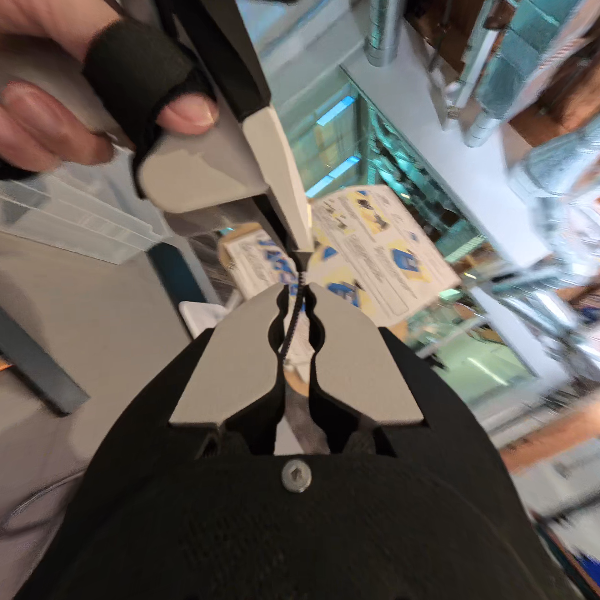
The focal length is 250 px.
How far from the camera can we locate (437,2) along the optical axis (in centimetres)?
264.1

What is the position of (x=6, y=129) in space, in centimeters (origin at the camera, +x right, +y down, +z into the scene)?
(-10.6, -6.1, 9.0)

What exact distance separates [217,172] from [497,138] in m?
3.397

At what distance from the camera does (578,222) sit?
222.6cm

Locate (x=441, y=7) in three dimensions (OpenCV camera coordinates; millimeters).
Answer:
(1484, -3057, 2635)

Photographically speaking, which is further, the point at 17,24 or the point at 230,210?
the point at 230,210

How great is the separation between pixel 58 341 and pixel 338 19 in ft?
13.381

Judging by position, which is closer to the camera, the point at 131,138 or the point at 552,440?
the point at 131,138

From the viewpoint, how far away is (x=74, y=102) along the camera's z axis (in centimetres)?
9.8

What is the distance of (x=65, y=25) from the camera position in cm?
7.4

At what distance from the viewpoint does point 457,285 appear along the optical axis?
3.974 metres

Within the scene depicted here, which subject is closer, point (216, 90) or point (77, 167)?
point (216, 90)

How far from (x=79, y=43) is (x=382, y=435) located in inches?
5.59

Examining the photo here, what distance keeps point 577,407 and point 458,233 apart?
2.444 metres

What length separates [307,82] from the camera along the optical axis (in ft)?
9.276

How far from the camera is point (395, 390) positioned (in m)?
0.072

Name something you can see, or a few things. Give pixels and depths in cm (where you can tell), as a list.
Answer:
- braided cable [292,321]
- plug [302,257]: 12.6 cm
- instruction sheet [383,246]: 49.2 cm

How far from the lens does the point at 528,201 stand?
7.492 ft
